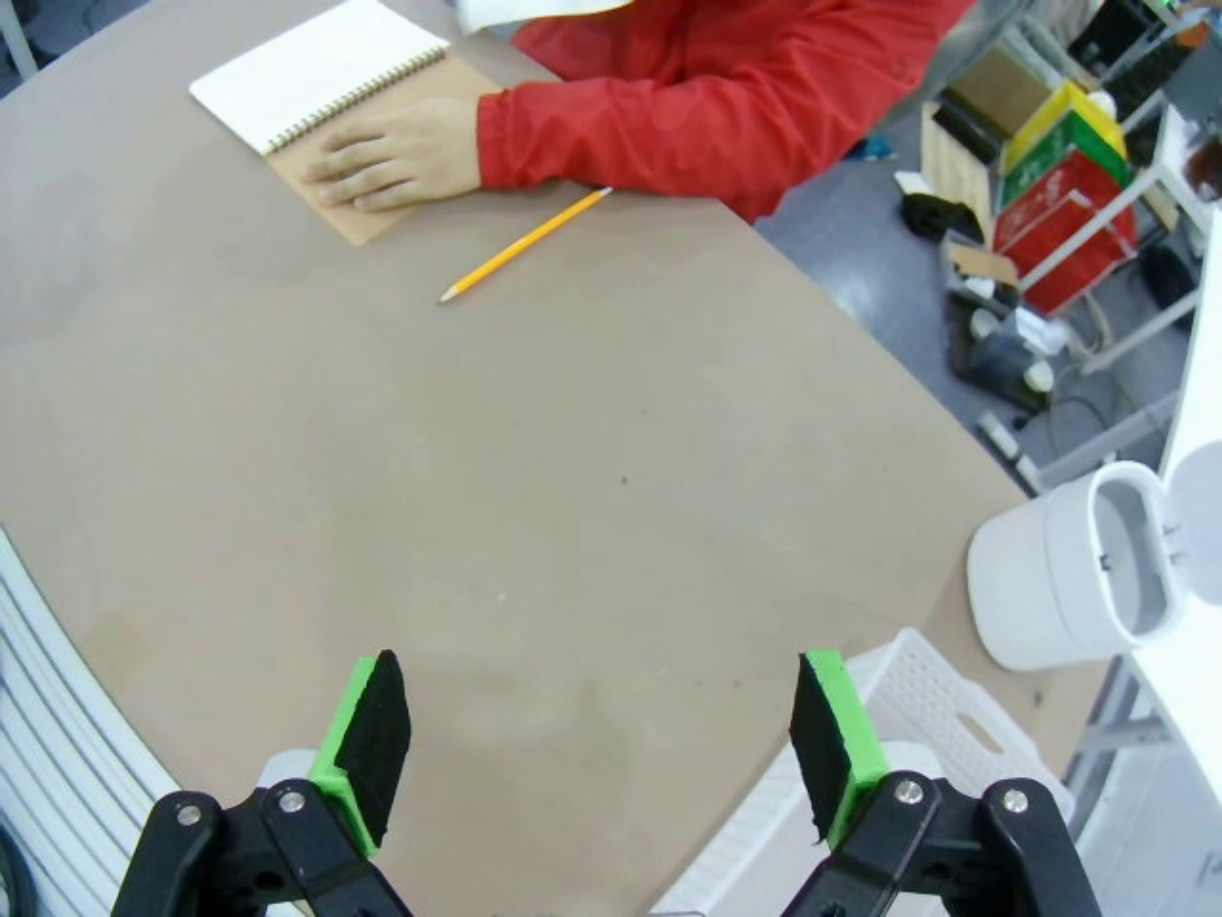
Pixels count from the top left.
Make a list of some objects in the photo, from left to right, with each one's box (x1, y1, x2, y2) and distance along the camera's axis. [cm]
1. spiral notebook: [189, 0, 498, 245], 52.5 cm
2. white plastic basket: [651, 629, 1073, 917], 39.4 cm
3. cardboard box: [945, 46, 1052, 138], 202.6 cm
4. white trash bin: [968, 443, 1222, 671], 37.9 cm
5. red box: [995, 149, 1136, 315], 161.3 cm
6. yellow box: [1002, 82, 1127, 176], 174.0 cm

